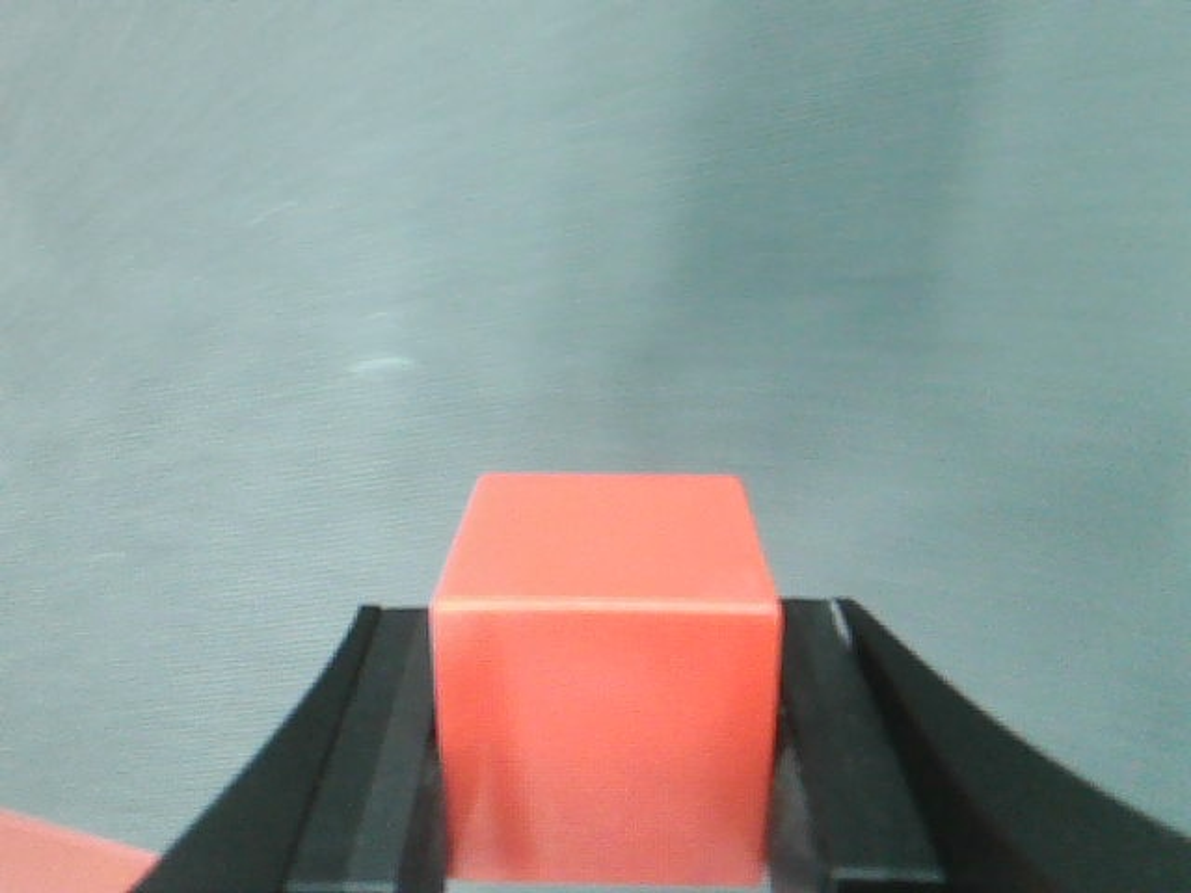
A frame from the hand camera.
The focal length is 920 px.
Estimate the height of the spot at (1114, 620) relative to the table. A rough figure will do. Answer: About 0cm
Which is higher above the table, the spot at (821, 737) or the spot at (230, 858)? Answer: The spot at (230, 858)
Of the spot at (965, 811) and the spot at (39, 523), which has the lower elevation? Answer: The spot at (39, 523)
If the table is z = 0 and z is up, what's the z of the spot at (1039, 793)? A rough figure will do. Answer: About 14cm
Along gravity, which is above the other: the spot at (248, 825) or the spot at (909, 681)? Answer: The spot at (248, 825)
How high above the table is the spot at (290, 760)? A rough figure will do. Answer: About 14cm
